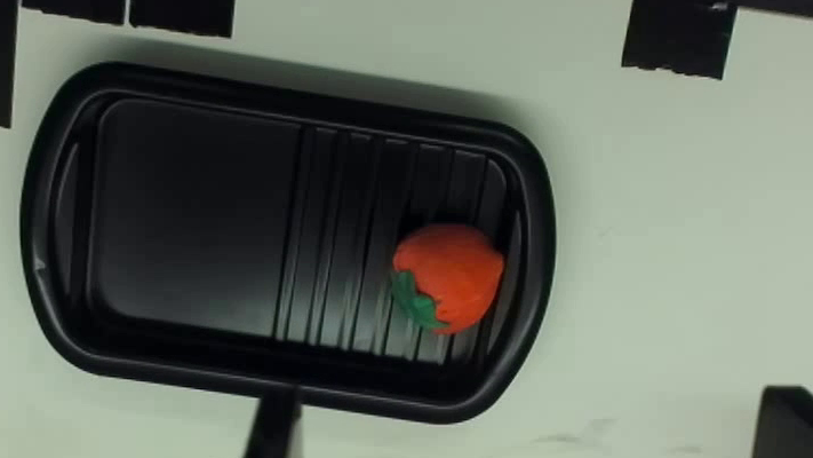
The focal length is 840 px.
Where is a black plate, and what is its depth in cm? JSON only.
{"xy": [225, 198], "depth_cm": 42.8}
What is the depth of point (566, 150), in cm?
41.7
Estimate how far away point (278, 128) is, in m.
0.42
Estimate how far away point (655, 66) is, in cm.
40.6
